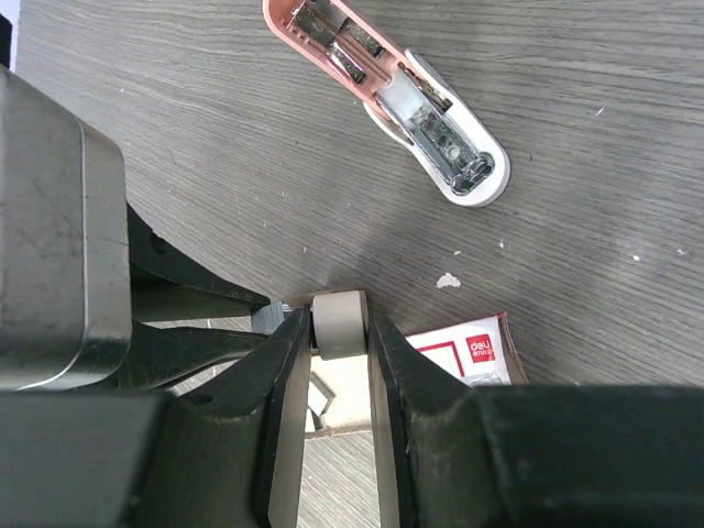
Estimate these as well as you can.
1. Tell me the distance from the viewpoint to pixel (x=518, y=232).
About 16.5 centimeters.
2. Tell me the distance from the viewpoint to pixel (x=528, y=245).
About 16.3 centimeters.
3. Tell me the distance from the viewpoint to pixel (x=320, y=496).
About 23.2 centimeters.
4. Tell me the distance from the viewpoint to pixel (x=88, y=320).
About 5.5 centimeters.
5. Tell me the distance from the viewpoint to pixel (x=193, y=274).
About 16.4 centimeters.
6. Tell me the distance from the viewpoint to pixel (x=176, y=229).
About 30.7 centimeters.
